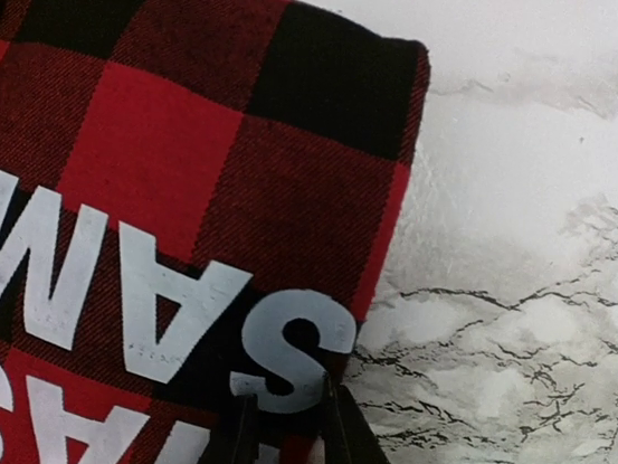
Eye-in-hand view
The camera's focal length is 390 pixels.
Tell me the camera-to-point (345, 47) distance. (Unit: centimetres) Approx. 9.0 centimeters.
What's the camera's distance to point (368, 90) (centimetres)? Approx. 9.0 centimeters.
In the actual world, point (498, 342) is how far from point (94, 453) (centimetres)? Approx. 11.7 centimeters.
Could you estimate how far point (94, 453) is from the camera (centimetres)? Approx. 7.9 centimeters.
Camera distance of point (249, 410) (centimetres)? Approx. 8.4 centimeters.
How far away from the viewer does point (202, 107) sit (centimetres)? Approx. 8.5 centimeters.
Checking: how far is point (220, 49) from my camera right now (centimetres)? Approx. 8.7 centimeters.
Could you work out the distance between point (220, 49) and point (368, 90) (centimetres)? Approx. 3.8 centimeters.
